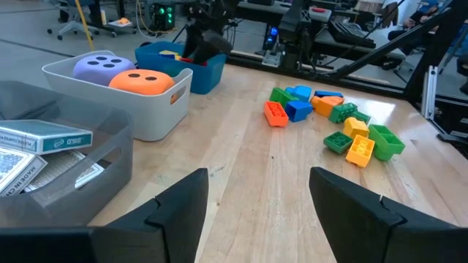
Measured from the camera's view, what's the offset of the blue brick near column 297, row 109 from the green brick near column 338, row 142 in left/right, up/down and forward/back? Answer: 5.5cm to the left, 6.2cm up, 6.2cm forward
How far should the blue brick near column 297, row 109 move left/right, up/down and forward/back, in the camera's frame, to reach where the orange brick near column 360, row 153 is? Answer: 7.8cm to the right, 8.0cm down, 8.9cm back
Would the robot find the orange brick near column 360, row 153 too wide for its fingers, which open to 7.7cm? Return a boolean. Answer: False
